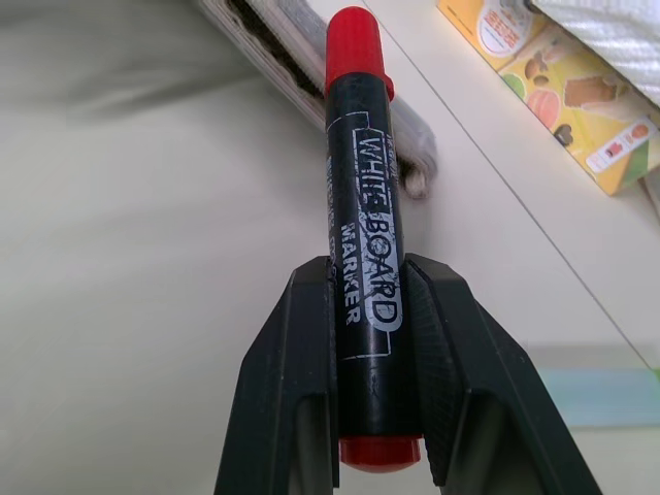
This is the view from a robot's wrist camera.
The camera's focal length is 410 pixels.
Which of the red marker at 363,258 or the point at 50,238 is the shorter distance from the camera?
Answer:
Should be the red marker at 363,258.
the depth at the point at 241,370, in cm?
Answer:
About 6.3 cm.
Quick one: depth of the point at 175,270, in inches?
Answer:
Around 5.4 in.
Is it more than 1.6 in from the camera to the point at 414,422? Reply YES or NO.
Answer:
YES
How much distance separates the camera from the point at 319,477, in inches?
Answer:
2.4 in or so.
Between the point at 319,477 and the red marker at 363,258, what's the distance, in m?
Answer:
Just about 0.042 m.
